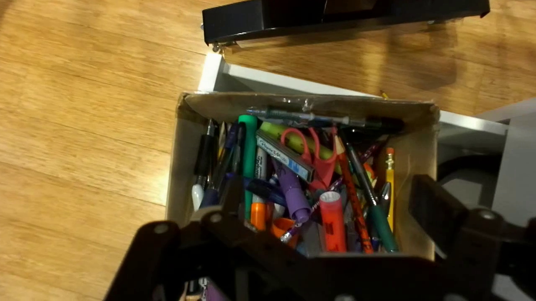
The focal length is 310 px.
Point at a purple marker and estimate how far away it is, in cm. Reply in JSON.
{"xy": [298, 206], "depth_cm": 25.8}
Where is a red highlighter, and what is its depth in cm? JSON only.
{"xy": [330, 197], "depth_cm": 25.0}
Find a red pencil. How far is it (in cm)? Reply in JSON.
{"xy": [343, 161], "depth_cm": 27.9}
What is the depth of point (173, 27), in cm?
83.4
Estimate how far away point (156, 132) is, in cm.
82.6
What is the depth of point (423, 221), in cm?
14.6
